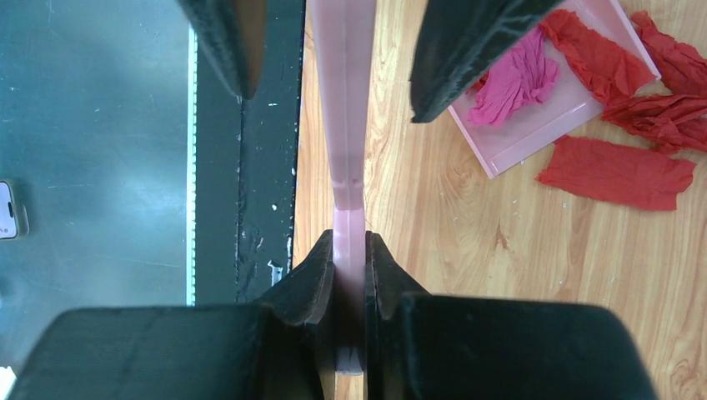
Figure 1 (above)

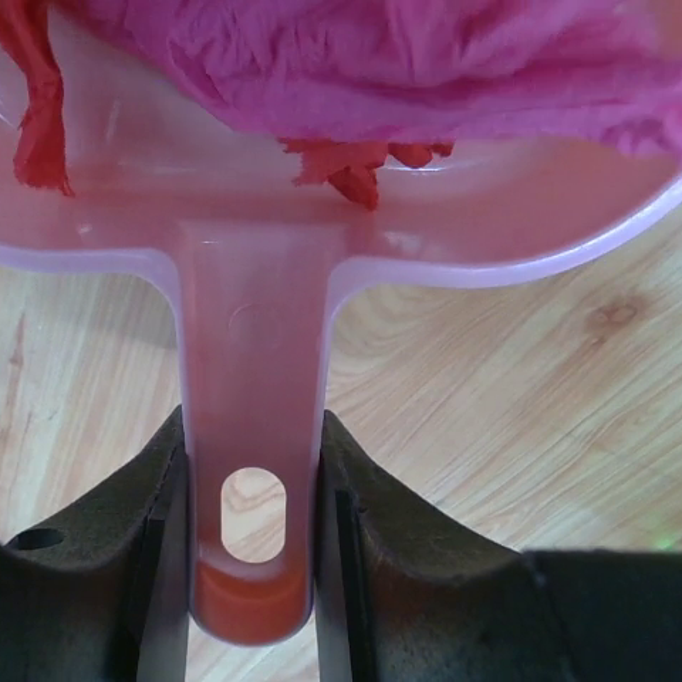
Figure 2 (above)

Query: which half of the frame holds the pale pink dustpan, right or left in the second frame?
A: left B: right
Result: A
